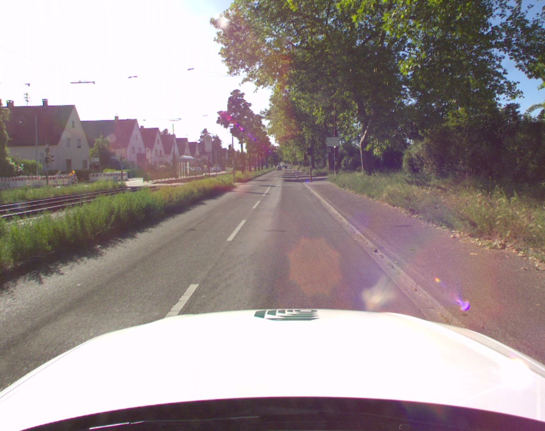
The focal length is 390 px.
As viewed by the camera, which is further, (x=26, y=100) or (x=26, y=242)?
(x=26, y=100)

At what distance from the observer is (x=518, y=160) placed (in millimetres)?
16107

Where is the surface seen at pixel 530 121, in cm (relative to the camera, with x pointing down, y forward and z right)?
(-439, 1758, 1226)

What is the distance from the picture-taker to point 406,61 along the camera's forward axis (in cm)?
764

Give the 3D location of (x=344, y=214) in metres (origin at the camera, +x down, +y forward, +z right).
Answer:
(-0.07, 11.13, 2.07)

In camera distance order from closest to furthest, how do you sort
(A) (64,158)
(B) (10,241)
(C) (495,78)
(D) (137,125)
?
(B) (10,241)
(C) (495,78)
(A) (64,158)
(D) (137,125)

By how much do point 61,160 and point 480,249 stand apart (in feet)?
188

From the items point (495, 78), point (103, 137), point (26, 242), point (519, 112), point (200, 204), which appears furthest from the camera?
point (103, 137)

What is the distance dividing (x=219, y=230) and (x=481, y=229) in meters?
5.62

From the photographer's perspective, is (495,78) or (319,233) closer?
(319,233)

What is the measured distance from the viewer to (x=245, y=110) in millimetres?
47287

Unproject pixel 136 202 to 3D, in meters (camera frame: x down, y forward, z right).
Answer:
(-0.39, 10.42, -3.64)

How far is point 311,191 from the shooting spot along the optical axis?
21997mm

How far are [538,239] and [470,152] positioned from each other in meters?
16.7

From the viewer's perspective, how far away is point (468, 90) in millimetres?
16045

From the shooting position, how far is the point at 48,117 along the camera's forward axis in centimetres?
5341

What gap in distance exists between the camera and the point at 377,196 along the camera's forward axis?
45.9 ft

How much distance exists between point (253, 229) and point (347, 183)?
12140mm

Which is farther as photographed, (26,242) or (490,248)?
(26,242)

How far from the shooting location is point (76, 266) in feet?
20.7

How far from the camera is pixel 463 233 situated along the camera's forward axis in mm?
7356

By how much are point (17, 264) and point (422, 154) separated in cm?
2602

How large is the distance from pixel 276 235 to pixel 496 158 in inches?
651
